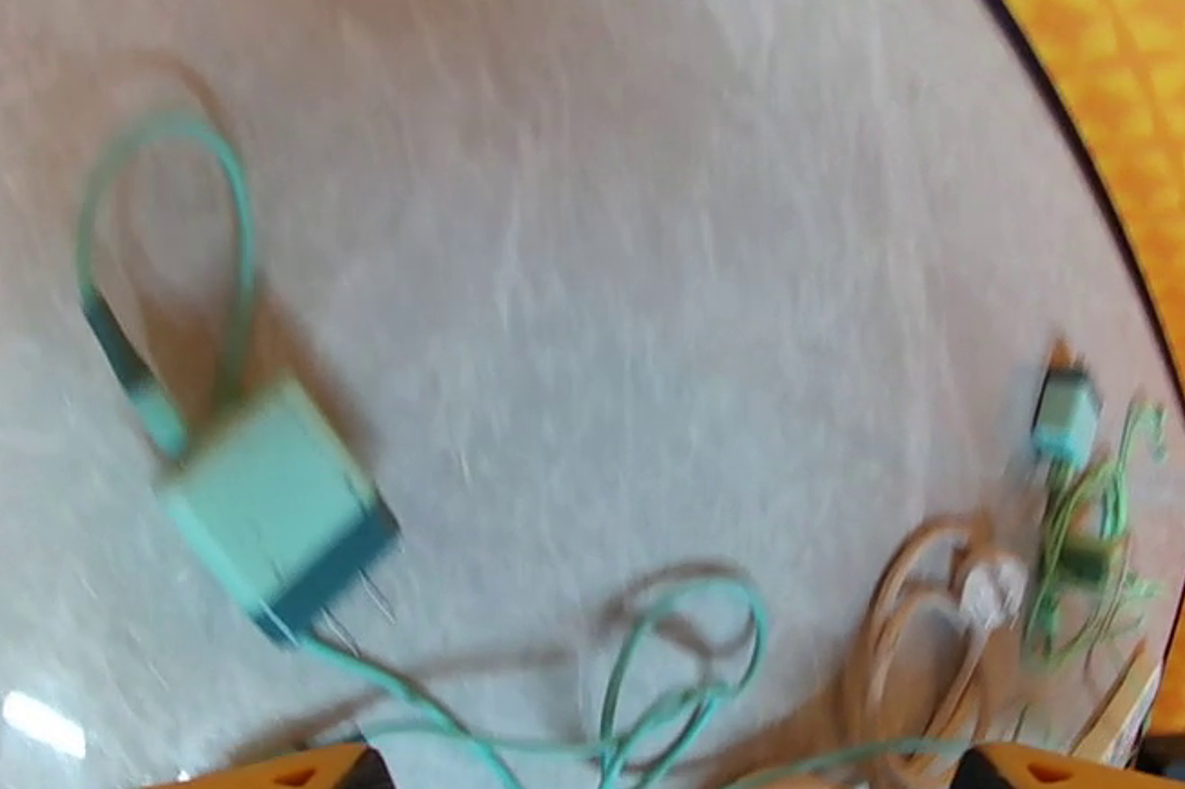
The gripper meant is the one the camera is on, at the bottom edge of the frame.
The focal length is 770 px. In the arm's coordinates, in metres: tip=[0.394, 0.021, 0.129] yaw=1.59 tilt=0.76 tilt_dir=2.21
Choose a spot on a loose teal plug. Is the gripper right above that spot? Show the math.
Loose teal plug: at (271, 506)
Where the gripper would land: (385, 564)
Error right in the picture ≈ -0.033 m
Error up in the picture ≈ 0.024 m
Picture right, in the arm's axes = (cos(yaw), sin(yaw)) = (cos(1.59), sin(1.59)) = (-0.019, 1.000)
Picture up, in the arm's axes = (-sin(yaw), cos(yaw)) = (-1.000, -0.019)
Move = error right × picture right + error up × picture up = -0.033 × (-0.019, 1.000) + 0.024 × (-1.000, -0.019) = (-0.023, -0.033) m
Target = tip + move = (0.394, 0.021) + (-0.023, -0.033) = (0.371, -0.012) m
Length of the move = √((-0.023)² + (-0.033)²) = 0.040 m
Lined up (within 0.02 m)? 0.040 ≥ 0.02, so no
